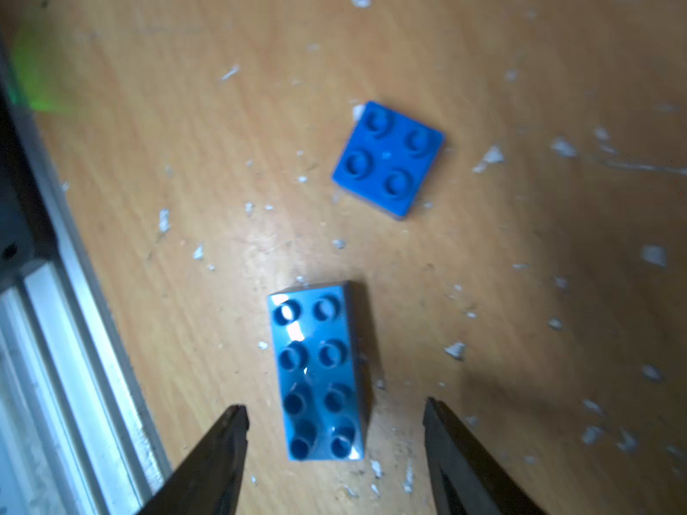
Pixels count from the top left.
**Give me the range from the camera to the surface at <302, 170>. I need it in m.**
0.134 meters.

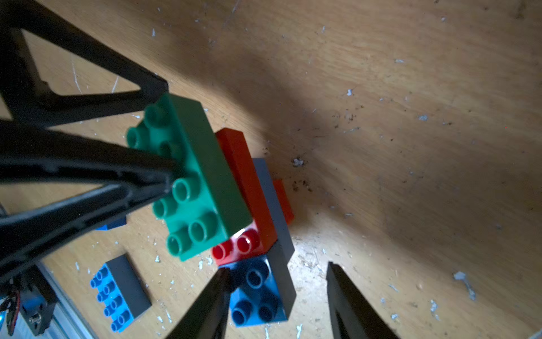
**Give me the range from the camera to the surface at <196, 33>. I need it in m.**
0.170 meters.

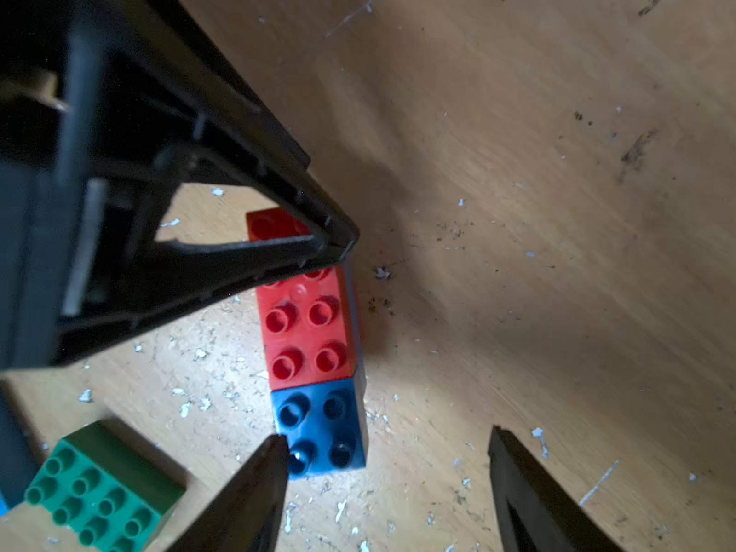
**Give me the range from the camera to the surface at <260, 47>. I need it in m.**
0.177 meters.

